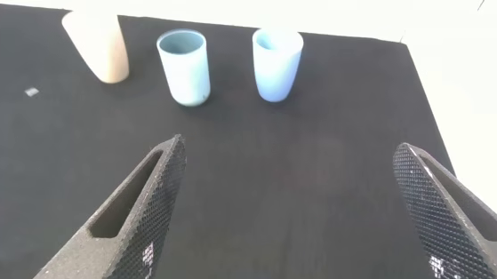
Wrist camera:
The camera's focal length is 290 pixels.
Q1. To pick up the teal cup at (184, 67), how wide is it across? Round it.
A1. 0.07 m

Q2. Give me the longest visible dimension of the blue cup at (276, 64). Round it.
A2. 0.12 m

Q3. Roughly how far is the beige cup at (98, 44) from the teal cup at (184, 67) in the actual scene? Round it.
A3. 0.15 m

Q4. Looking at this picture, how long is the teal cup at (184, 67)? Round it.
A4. 0.12 m

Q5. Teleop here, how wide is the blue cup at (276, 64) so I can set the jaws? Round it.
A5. 0.07 m

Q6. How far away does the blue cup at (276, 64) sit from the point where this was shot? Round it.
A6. 0.44 m

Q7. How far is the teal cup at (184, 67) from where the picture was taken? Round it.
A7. 0.42 m

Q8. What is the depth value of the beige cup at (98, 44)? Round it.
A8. 0.45 m

